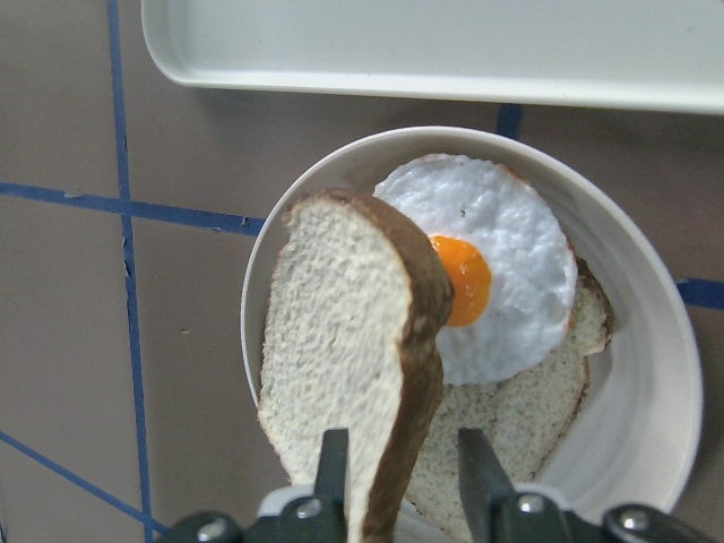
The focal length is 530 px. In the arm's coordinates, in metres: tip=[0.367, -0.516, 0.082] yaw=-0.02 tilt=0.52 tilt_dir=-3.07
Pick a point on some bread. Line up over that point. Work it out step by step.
Bread: at (360, 300)
Where the gripper would land: (408, 456)
Offset right in the image: about -0.021 m
Offset up in the image: about 0.047 m
Image right, in the arm's axes = (cos(yaw), sin(yaw)) = (cos(-0.02), sin(-0.02)) = (1.000, -0.020)
Image up, in the arm's axes = (-sin(yaw), cos(yaw)) = (0.020, 1.000)
Move = offset right * image right + offset up * image up = -0.021 * (1.000, -0.020) + 0.047 * (0.020, 1.000) = (-0.020, 0.047) m
Goal = tip + move = (0.367, -0.516) + (-0.020, 0.047) = (0.347, -0.469) m
Distance to move = sqrt((-0.020)^2 + 0.047^2) = 0.051 m
Lined up before the move (within 0.02 m)? 0.051 >= 0.02, so no
